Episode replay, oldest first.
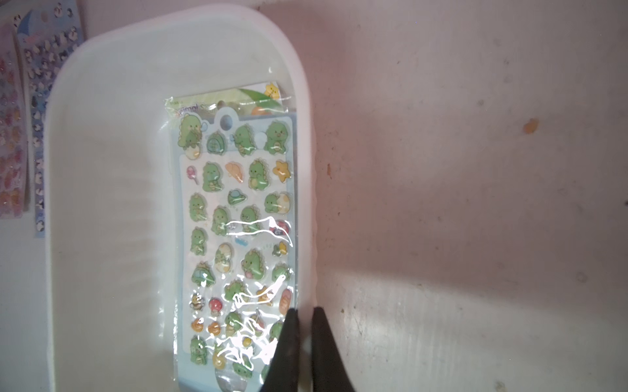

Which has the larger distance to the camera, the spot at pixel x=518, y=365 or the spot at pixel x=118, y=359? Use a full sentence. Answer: Comparing the spot at pixel x=518, y=365 with the spot at pixel x=118, y=359, the object at greater depth is the spot at pixel x=118, y=359.
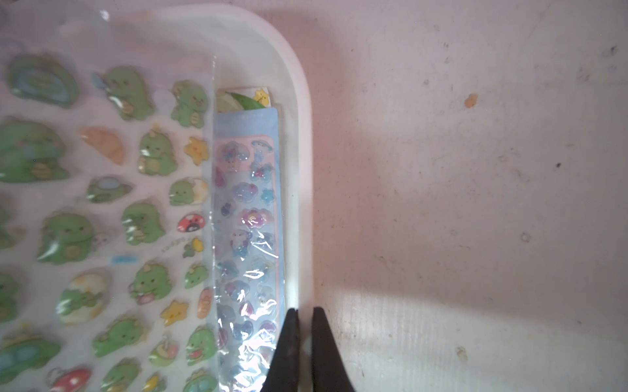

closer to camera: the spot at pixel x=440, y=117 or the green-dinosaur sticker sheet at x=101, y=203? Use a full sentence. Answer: Checking the spot at pixel x=440, y=117 against the green-dinosaur sticker sheet at x=101, y=203, the one with less depth is the green-dinosaur sticker sheet at x=101, y=203.
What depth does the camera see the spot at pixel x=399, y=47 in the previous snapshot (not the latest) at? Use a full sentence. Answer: The depth at the spot at pixel x=399, y=47 in the previous snapshot (not the latest) is 13.6 cm.
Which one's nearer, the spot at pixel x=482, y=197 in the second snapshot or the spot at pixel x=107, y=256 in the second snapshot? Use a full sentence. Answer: Of the spot at pixel x=482, y=197 in the second snapshot and the spot at pixel x=107, y=256 in the second snapshot, the camera is closer to the spot at pixel x=107, y=256 in the second snapshot.
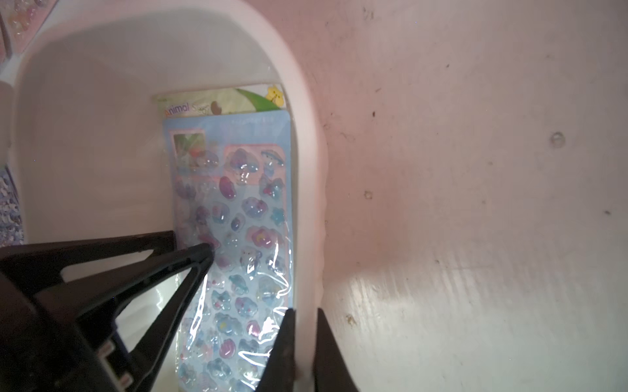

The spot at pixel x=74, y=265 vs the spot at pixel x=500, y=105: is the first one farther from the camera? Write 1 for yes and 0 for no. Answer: 1
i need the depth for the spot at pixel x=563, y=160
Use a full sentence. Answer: The photo places the spot at pixel x=563, y=160 at a depth of 9.2 cm.
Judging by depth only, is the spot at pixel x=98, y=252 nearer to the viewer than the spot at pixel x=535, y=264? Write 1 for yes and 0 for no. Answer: 0
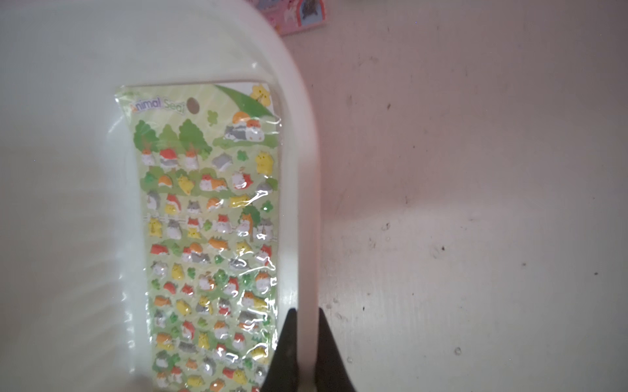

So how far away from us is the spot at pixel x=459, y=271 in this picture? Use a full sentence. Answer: The spot at pixel x=459, y=271 is at a depth of 15.4 cm.
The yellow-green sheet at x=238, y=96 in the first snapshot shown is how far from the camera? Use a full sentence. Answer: As far as I can tell, the yellow-green sheet at x=238, y=96 in the first snapshot shown is 15.5 cm from the camera.
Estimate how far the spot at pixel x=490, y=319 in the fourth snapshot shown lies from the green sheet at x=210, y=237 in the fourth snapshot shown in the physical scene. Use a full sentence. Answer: The Euclidean distance from the green sheet at x=210, y=237 in the fourth snapshot shown to the spot at pixel x=490, y=319 in the fourth snapshot shown measures 20.2 cm.
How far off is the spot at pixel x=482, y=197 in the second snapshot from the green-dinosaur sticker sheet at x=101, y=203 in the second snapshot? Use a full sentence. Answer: As the crow flies, the green-dinosaur sticker sheet at x=101, y=203 in the second snapshot to the spot at pixel x=482, y=197 in the second snapshot is 19.1 cm.
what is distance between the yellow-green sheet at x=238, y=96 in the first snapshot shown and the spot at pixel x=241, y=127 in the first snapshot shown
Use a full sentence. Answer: A straight line from the yellow-green sheet at x=238, y=96 in the first snapshot shown to the spot at pixel x=241, y=127 in the first snapshot shown would be 2.0 cm long.
